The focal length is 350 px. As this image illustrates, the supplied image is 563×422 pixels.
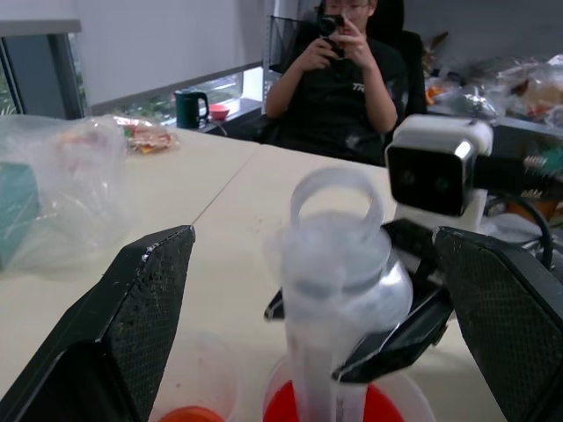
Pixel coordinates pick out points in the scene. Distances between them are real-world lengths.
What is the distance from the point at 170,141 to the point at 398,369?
618 millimetres

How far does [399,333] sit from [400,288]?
1.7 centimetres

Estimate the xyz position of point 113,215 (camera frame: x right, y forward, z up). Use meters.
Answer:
(-0.210, 0.443, -0.004)

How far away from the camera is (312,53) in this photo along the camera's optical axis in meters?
0.998

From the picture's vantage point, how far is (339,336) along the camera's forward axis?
12.3 centimetres

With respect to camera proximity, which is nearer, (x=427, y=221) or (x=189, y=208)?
(x=427, y=221)

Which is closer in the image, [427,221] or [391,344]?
[391,344]

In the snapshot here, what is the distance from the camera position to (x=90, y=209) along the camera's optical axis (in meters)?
0.423

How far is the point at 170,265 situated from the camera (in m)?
0.083

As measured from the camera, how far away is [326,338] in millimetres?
125

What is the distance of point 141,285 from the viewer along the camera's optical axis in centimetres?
6.9

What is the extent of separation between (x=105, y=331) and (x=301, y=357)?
0.097m

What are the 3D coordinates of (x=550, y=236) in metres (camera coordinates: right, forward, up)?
(0.174, 0.219, -0.015)

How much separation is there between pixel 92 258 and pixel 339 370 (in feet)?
1.124

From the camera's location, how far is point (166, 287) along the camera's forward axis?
0.263ft

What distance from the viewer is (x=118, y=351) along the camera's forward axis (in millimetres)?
60

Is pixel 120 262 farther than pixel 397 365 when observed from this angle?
No
